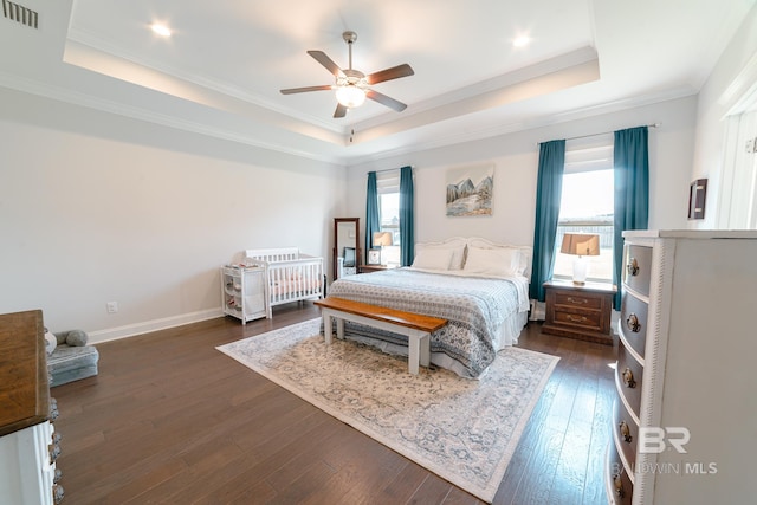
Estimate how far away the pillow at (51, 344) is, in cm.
260.5
